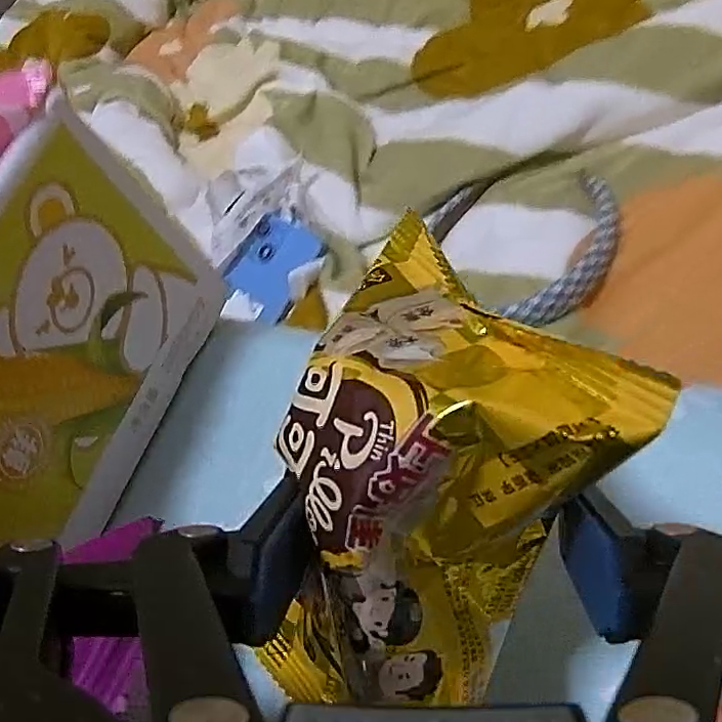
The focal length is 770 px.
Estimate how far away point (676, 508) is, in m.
0.20
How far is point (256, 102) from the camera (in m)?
0.75
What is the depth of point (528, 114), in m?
0.57
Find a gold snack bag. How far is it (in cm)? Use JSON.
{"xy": [438, 422], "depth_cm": 10.7}
